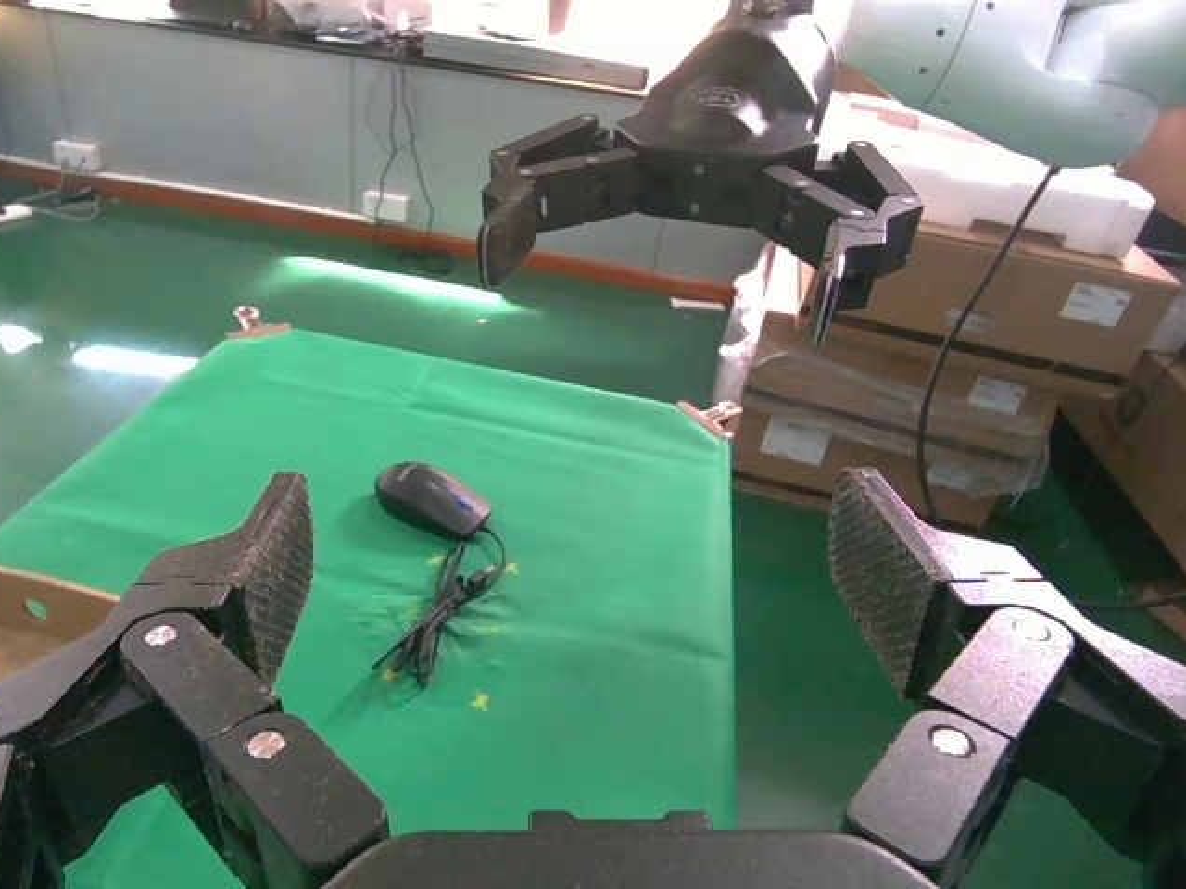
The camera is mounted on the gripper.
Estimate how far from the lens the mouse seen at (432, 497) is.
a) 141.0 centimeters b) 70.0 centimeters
b

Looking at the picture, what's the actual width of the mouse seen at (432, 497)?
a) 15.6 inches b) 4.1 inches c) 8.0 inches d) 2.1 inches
d

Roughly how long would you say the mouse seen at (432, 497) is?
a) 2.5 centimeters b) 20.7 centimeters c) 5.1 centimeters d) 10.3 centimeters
d

